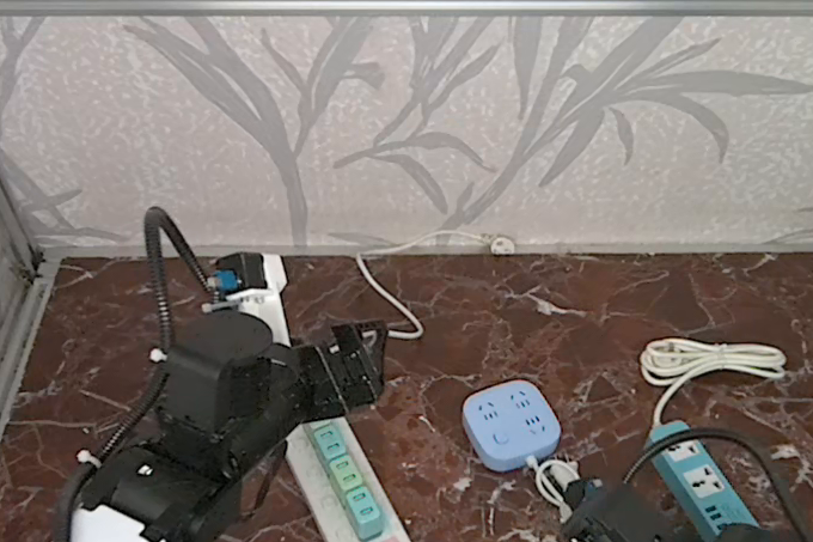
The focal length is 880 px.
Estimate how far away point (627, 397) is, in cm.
109.5
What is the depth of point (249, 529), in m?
0.975
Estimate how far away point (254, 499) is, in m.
0.699
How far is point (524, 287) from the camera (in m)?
1.217
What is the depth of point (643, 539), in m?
0.640
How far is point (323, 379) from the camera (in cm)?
69.0
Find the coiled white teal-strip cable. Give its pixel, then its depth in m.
(668, 361), 1.099 m
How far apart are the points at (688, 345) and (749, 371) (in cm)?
8.0
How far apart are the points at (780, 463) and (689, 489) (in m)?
0.139
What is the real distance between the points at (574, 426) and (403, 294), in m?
0.298
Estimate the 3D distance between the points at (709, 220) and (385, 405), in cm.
55.6
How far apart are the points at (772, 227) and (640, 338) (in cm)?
30.5
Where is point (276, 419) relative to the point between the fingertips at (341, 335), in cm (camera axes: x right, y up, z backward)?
-3.8, -6.2, 13.2
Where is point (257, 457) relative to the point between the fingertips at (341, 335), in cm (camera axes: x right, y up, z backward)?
-4.9, -8.8, 14.9
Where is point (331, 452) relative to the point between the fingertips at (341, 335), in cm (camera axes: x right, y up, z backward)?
-2.3, -12.8, -16.2
